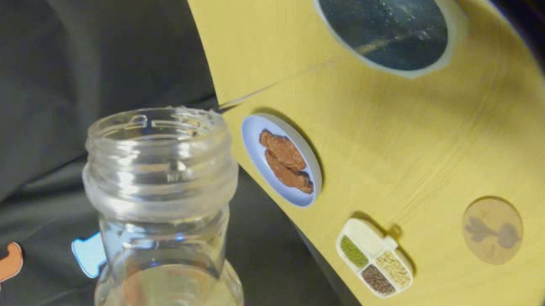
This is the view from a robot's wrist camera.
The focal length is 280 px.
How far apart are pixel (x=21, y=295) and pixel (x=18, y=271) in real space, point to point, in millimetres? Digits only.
131
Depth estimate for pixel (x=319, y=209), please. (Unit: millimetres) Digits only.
526
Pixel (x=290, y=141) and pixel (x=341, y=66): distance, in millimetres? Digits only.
189
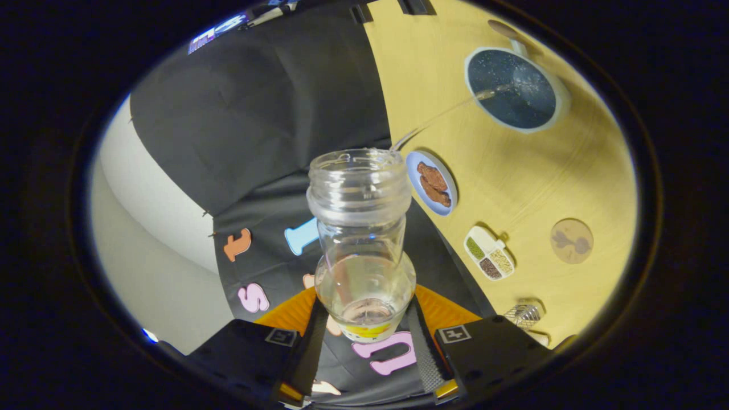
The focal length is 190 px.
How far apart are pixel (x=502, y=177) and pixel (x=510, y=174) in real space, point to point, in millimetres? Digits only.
20
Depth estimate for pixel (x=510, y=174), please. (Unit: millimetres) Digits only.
230
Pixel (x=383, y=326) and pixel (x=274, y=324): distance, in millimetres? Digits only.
68
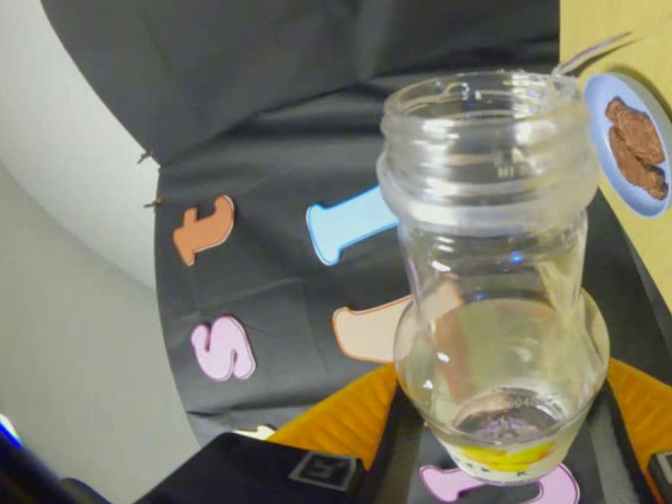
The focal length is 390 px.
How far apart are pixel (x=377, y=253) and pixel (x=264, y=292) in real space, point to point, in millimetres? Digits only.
364
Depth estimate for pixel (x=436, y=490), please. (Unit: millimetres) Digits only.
671
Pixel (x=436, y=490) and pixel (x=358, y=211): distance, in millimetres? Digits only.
736
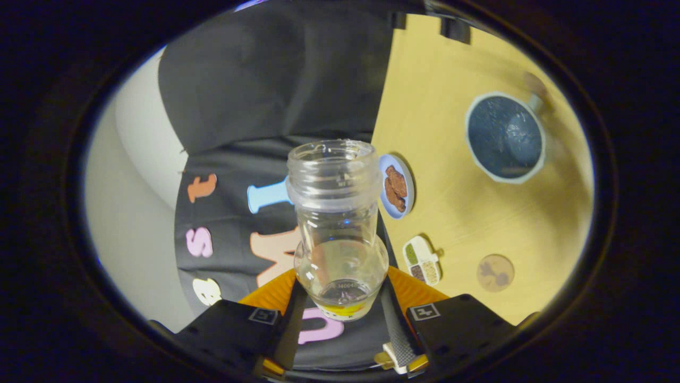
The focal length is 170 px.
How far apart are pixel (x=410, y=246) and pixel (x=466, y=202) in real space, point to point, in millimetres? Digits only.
249
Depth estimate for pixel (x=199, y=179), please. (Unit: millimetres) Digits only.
992
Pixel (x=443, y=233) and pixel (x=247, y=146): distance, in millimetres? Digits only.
1216
